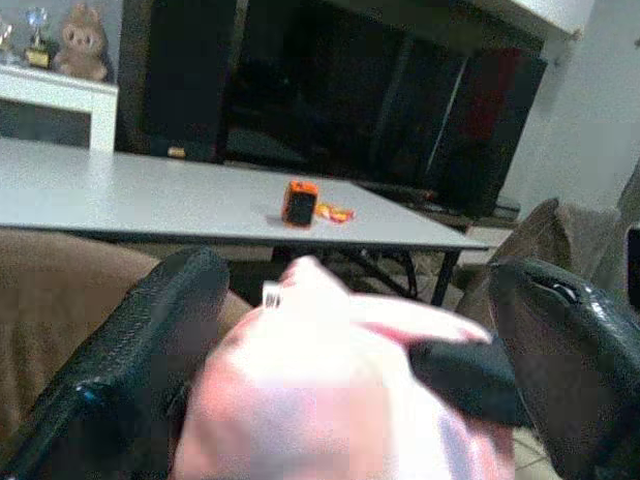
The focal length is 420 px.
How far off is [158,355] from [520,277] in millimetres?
73

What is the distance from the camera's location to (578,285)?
0.079 metres

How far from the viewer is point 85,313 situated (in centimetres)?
51.3

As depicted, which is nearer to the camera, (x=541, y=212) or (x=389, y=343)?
(x=389, y=343)

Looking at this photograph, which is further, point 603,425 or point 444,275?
point 444,275

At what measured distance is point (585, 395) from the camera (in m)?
0.068

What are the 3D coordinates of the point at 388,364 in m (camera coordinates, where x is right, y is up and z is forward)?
(0.026, -0.048, 0.163)

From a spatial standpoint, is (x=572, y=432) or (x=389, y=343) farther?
(x=389, y=343)

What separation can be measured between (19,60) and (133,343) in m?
1.449

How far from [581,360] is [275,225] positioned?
78.4 centimetres

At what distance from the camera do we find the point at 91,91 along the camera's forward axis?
1.099m

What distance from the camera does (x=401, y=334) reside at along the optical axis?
6.68 inches

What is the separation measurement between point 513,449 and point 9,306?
1.736ft

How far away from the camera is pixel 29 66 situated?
116.3cm

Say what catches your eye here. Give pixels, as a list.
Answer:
- pillow [327, 405]

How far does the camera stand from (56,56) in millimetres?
1180

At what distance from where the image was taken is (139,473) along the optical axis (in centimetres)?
6.5

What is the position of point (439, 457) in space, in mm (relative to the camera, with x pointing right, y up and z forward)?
(46, -84, 163)
